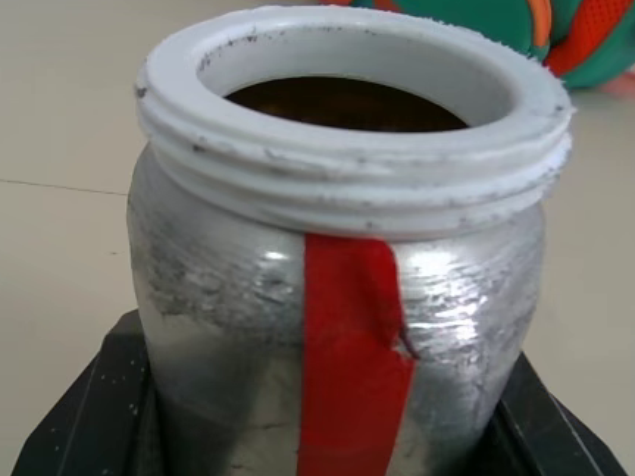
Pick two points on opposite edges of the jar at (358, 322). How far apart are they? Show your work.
Real size ≈ 4.1 cm
Edge pixels: (140, 315), (525, 329)
Apparent size = √((525 - 140)² + (329 - 315)²) = 385 px
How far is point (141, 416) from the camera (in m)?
0.064
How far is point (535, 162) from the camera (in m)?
0.054
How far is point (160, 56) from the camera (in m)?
0.061
